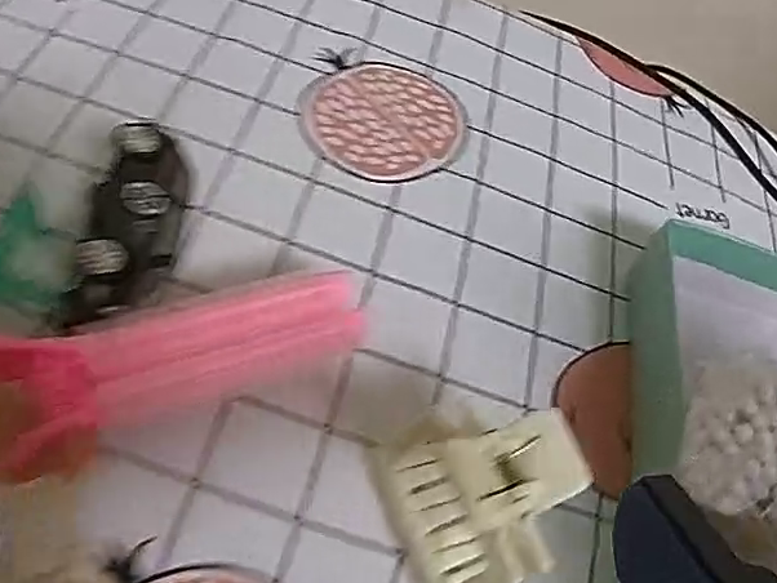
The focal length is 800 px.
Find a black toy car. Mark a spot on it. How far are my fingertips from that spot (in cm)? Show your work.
Where the fingertips would meet: at (299, 470), depth ≈ 13.1 cm
Black toy car: at (127, 245), depth ≈ 20.5 cm
Ahead = object depth - fingertip depth = 20.5 - 13.1 = 7.4 cm
Right of the fingertips ≈ -4.5 cm
Down from the fingertips ≈ -3.9 cm
Total distance = sqrt(ahead^2 + right^2 + down^2) = sqrt(7.4^2 + (-4.5)^2 + (-3.9)^2) = 9.5 cm
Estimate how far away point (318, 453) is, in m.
0.21
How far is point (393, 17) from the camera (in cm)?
34.2
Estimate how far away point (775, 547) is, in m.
0.18
